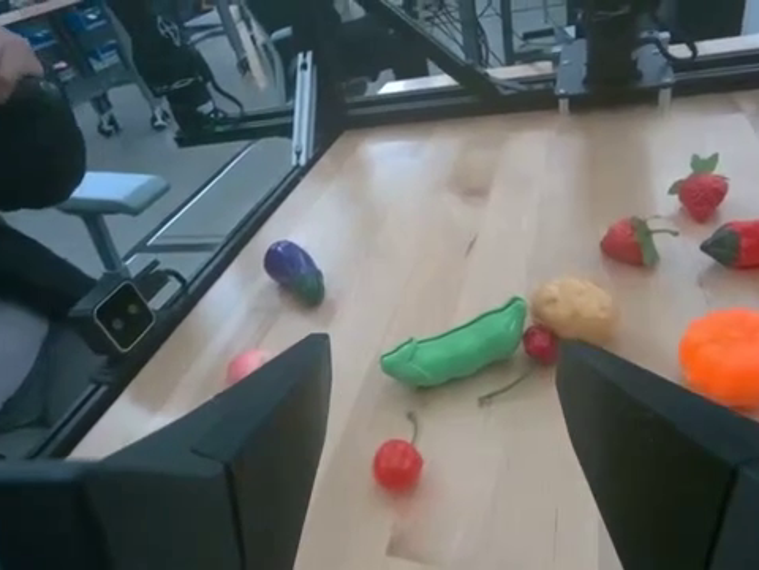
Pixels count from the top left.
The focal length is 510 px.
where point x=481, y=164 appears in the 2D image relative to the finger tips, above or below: Above
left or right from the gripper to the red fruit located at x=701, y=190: Right
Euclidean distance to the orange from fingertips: 209 mm
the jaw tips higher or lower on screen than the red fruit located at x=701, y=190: Lower
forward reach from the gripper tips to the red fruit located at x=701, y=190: 288 mm
